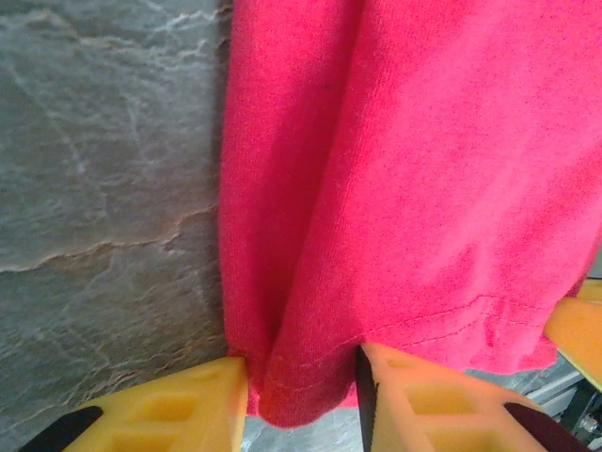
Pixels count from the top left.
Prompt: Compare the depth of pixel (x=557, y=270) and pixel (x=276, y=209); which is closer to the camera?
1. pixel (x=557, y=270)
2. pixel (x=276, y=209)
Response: 2

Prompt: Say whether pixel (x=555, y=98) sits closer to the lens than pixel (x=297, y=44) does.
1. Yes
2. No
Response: 2

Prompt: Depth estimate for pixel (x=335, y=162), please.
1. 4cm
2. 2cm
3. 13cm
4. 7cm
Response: 4

